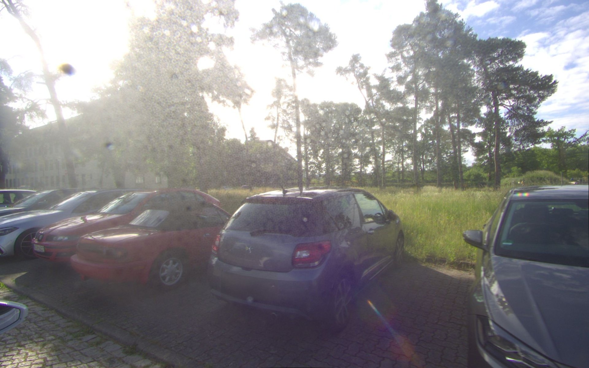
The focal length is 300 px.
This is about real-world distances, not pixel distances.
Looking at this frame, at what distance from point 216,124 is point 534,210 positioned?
1546cm

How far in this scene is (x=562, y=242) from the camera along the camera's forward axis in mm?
3107

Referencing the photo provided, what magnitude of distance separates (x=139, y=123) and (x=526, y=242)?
1436 centimetres

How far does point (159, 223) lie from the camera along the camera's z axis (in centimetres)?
537

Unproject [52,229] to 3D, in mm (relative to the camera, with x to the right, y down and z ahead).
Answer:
(-4567, 720, 5684)

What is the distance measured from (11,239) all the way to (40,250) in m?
1.51

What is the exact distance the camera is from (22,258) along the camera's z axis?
6689mm

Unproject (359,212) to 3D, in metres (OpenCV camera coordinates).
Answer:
(0.80, 0.27, 3.74)

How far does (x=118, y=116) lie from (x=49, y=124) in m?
20.0

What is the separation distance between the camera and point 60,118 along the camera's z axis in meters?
26.6

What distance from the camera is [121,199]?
694cm

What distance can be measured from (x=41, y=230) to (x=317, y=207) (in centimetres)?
580

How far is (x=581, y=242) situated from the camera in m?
3.57

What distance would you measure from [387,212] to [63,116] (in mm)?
31698

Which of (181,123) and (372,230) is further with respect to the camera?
(181,123)

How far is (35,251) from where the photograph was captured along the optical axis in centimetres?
589

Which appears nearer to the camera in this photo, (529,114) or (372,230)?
(372,230)

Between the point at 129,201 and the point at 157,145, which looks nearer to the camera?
the point at 129,201

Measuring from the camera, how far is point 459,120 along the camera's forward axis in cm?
3996

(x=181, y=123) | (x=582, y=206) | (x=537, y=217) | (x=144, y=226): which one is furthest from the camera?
(x=181, y=123)

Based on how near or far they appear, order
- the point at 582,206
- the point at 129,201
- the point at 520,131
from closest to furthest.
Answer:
the point at 582,206 → the point at 129,201 → the point at 520,131

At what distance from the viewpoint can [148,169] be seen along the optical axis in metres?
14.6

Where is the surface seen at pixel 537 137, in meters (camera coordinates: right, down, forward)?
(28.81, -5.99, 35.71)
